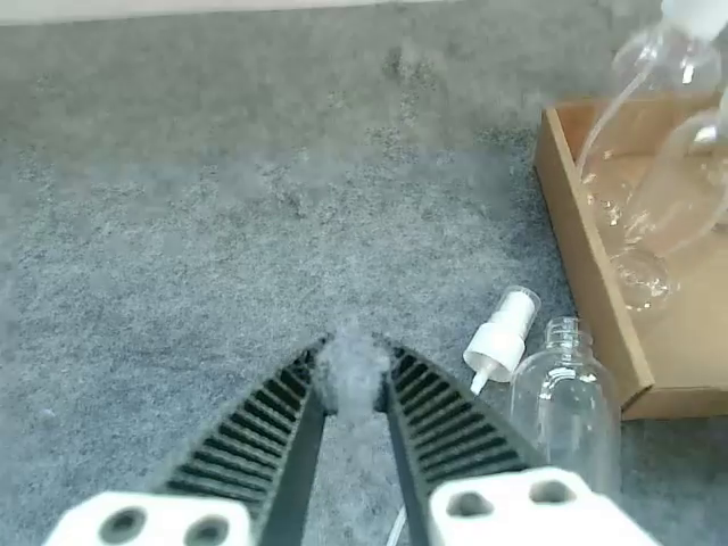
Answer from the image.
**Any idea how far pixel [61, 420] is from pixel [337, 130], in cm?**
roughly 21.8 cm

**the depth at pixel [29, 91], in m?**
It's about 0.371 m away.

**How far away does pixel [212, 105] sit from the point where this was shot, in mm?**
347 mm from the camera.

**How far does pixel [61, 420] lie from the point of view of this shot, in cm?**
Its depth is about 24.2 cm.

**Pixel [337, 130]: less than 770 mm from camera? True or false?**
True

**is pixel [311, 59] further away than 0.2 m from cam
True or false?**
True

